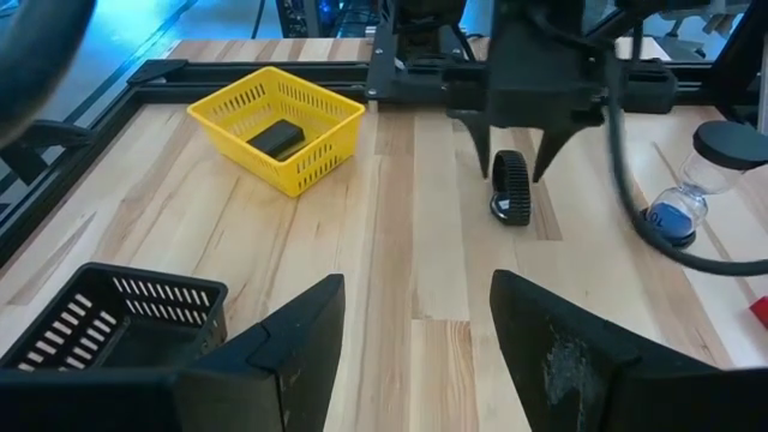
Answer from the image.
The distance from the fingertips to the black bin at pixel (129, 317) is 28.2 cm.
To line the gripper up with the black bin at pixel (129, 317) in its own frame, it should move 20.7 cm left and 11.5 cm down.
